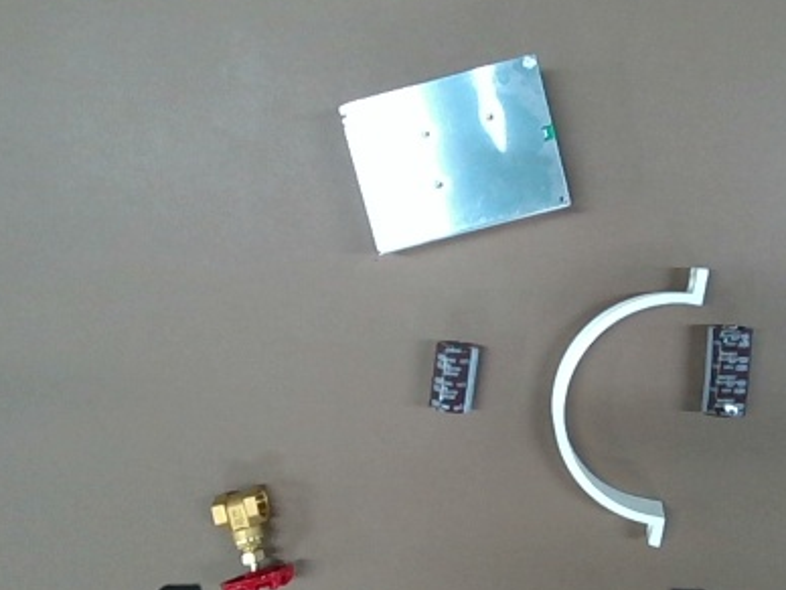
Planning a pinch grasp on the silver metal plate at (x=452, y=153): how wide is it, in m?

The real-world width of the silver metal plate at (x=452, y=153) is close to 0.129 m.

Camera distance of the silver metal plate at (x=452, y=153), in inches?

Measured from the camera, the silver metal plate at (x=452, y=153) is 19.9 in away.

